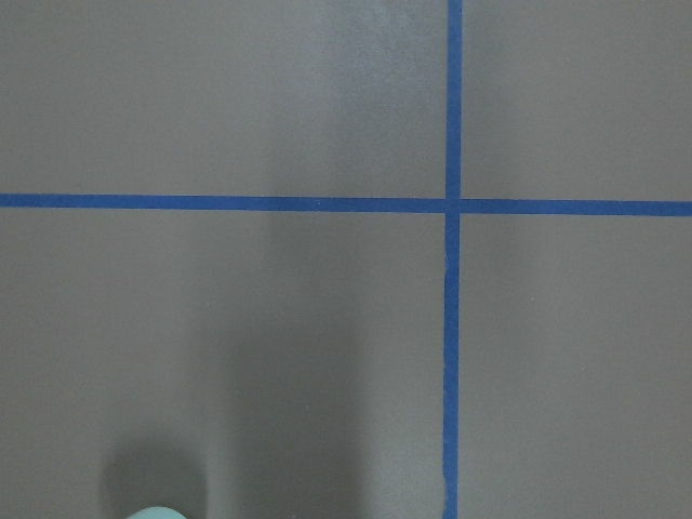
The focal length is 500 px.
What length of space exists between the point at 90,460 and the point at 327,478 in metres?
0.168

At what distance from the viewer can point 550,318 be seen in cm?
33.7

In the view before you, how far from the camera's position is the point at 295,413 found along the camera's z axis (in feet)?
1.129

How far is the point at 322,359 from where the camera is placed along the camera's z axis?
0.346 meters

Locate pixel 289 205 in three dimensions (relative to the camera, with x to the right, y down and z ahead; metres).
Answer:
(-0.041, -0.037, 0.355)

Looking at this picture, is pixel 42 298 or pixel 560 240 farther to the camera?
pixel 42 298

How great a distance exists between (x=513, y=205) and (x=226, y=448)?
10.22 inches

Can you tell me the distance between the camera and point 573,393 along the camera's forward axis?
33.3 centimetres

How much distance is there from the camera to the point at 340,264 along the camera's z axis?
349mm

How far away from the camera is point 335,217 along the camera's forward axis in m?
0.352

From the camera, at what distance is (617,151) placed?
0.341 metres

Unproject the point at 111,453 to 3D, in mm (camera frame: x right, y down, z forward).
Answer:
(-165, 138, 351)

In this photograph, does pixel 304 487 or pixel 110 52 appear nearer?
pixel 304 487

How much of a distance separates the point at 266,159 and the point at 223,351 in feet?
0.459

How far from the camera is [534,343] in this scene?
1.105ft

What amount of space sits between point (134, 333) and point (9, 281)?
0.103 meters

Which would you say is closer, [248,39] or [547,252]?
[547,252]

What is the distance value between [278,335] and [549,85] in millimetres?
257

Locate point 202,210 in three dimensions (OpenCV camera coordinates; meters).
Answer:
(-0.103, -0.034, 0.359)

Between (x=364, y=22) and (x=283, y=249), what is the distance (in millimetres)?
174

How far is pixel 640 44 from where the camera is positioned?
0.345m
